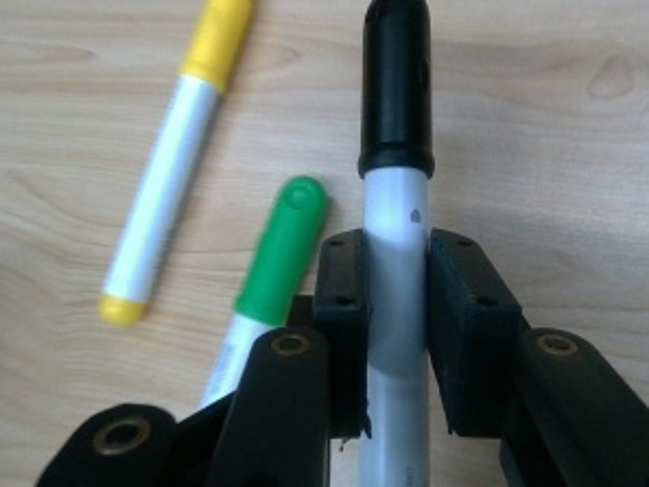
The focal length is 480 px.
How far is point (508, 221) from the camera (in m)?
0.14
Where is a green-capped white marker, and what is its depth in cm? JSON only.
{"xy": [287, 245], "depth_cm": 14.7}
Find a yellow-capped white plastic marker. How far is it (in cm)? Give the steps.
Pixel: (206, 70)
Edges: (154, 146), (195, 161)
Size in the image = √((195 − 154)² + (161 − 146)²) = 44 px
True size ≈ 1.5 cm
Distance = focal length × true size / size in the image = 480 × 1.5 / 44 = 16.4 cm
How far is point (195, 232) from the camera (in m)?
0.17
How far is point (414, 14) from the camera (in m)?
0.10
